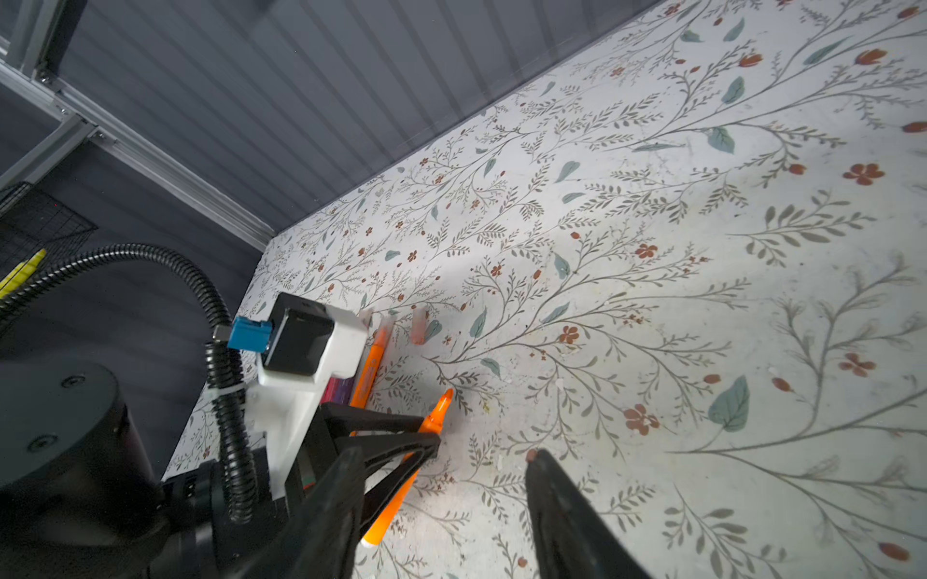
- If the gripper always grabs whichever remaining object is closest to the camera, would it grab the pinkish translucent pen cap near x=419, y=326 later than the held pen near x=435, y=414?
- yes
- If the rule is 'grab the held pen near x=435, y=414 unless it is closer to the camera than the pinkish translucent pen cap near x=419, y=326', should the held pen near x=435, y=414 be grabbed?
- no
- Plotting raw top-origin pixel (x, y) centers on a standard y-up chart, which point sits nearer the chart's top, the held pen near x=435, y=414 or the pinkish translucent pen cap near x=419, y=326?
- the held pen
